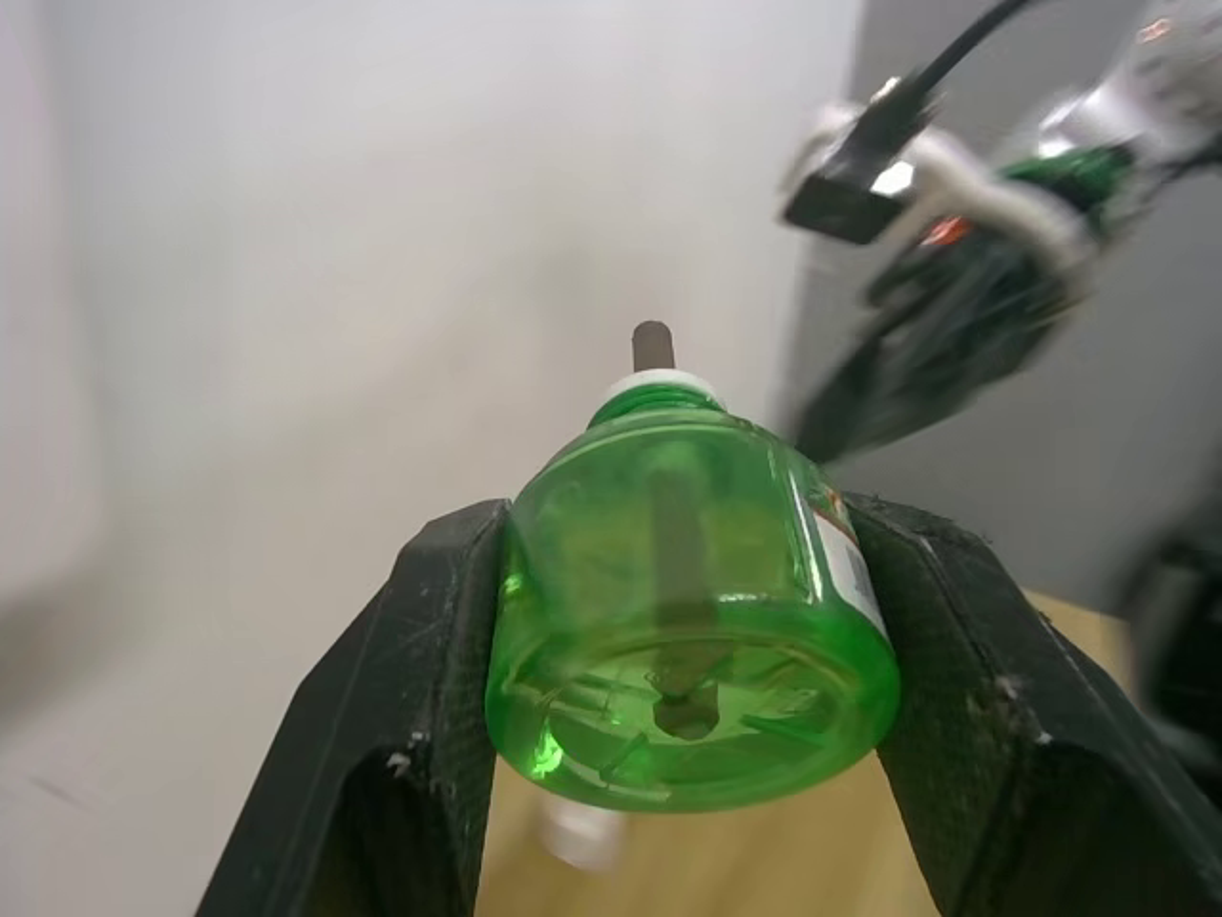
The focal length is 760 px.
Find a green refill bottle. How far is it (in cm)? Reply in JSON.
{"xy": [694, 660], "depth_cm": 7.4}
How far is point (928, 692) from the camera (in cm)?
7.1
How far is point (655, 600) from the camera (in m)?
0.07
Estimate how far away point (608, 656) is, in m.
0.07
